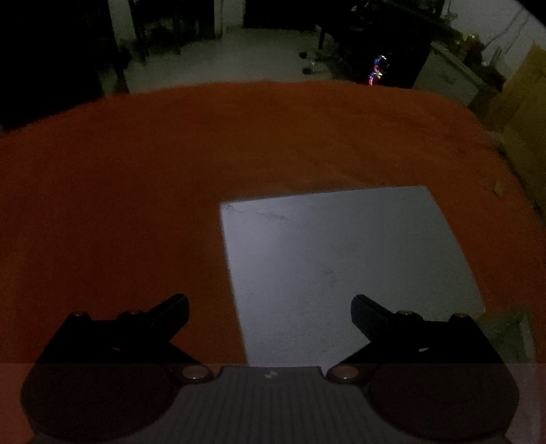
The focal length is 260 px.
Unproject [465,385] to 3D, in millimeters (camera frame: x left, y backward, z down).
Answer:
(-50, -43, 38)

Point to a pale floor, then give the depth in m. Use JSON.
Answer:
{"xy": [239, 58], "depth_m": 1.627}

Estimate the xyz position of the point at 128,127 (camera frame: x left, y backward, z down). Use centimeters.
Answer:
(29.0, -41.5, -22.2)

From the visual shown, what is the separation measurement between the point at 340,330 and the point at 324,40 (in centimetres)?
242.0

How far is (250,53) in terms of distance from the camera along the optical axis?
1691mm

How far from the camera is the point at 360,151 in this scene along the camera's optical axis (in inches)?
17.24

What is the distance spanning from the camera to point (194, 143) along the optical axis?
403mm

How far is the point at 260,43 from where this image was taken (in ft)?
6.070

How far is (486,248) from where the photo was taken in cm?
36.6

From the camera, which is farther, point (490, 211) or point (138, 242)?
point (490, 211)

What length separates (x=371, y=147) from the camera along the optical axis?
0.449 meters

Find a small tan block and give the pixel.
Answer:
[499,188]

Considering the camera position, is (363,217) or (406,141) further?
(406,141)

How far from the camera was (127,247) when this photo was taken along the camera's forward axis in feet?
0.980

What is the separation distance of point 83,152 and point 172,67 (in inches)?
66.17

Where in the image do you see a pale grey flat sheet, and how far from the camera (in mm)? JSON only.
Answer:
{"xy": [341, 266], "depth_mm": 281}

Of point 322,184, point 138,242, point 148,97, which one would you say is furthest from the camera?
point 148,97

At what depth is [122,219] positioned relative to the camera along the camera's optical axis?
1.043 ft

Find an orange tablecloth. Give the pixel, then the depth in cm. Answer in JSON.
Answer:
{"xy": [137, 171], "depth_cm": 36.3}

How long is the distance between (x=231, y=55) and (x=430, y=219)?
2.050 meters

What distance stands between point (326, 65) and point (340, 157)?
1.677 metres
